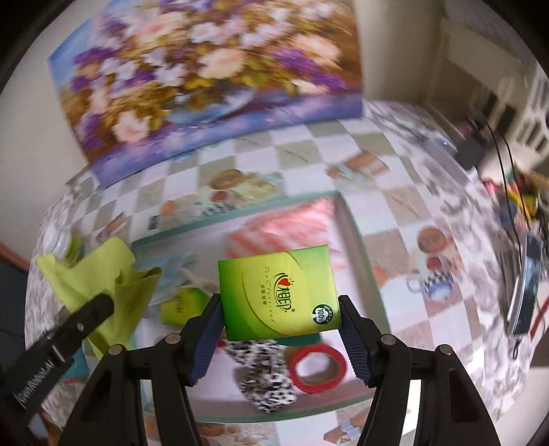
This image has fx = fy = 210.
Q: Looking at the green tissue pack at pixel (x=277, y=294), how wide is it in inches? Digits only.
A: 2.4
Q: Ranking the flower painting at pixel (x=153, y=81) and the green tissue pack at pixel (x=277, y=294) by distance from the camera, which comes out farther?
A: flower painting
